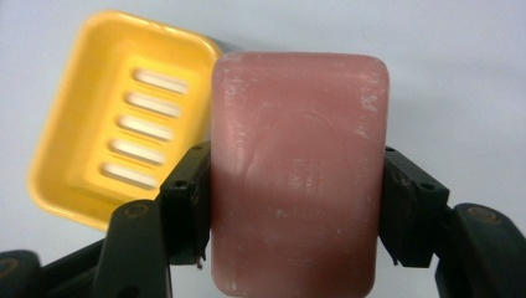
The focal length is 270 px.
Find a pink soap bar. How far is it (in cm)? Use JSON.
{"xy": [300, 102], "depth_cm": 6.6}
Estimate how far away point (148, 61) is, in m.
0.187
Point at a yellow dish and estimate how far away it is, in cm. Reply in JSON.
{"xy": [128, 121], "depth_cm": 18.6}
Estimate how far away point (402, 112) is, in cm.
19.3
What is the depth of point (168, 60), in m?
0.185
